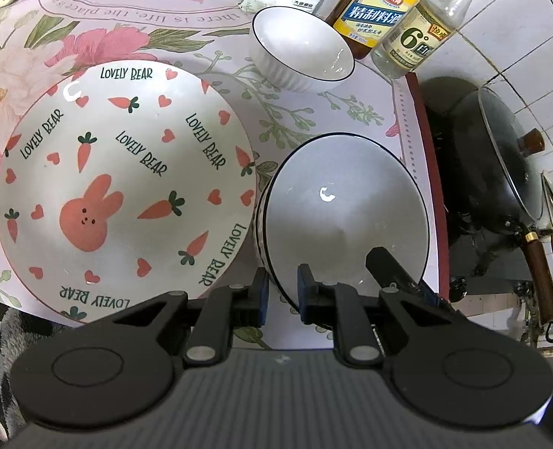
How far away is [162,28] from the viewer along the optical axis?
0.249 meters

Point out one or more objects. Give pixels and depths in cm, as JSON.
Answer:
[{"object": "black lidded pot", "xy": [502, 160], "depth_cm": 27.7}, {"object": "big rabbit-and-carrot bowl", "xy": [125, 187], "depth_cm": 18.3}, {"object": "small white ribbed bowl", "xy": [302, 50], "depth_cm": 28.5}]

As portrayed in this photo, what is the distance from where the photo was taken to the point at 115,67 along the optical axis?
0.568 ft

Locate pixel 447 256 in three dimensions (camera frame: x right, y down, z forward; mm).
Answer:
(231, 47, 326)

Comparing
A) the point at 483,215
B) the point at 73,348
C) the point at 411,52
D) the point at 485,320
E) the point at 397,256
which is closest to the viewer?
the point at 73,348

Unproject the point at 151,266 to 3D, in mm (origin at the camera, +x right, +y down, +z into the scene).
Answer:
(-86, 30, 177)

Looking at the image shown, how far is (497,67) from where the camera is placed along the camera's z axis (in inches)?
13.55

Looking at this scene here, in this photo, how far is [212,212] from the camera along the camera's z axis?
19.9 centimetres

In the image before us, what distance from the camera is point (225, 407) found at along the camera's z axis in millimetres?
45

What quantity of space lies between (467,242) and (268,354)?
1.833ft

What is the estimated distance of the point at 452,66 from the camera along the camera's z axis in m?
0.384

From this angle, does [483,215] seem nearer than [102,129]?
No

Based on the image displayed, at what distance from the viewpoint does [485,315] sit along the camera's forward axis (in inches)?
23.28

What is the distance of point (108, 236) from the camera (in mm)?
171

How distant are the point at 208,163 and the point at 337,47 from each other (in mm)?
209

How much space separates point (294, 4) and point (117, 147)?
0.290 m

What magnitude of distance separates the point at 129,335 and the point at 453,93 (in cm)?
63.7

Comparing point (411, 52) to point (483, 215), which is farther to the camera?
point (483, 215)
